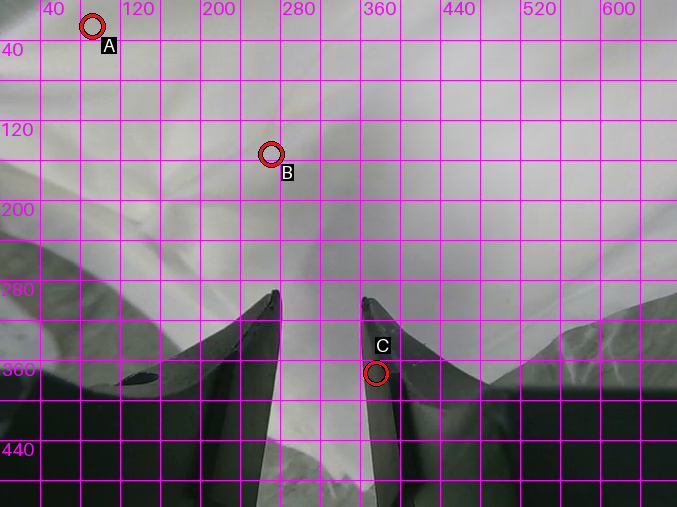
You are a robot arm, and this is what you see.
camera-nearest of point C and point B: point C
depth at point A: 0.166 m
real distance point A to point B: 0.088 m
